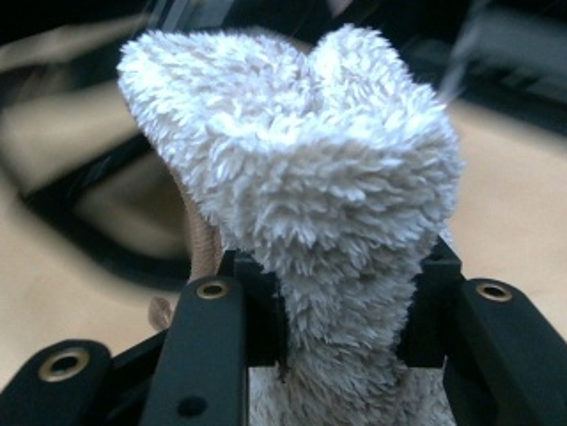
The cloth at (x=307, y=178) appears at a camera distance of 2.7 inches.
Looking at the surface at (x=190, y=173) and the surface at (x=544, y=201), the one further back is the surface at (x=544, y=201).
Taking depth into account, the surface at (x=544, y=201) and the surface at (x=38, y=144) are 21.3 inches apart.
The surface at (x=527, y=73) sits 57.0 inches from the camera.
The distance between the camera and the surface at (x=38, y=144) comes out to 16.3 inches.
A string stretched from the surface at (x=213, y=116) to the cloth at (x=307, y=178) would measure 0.9 inches.
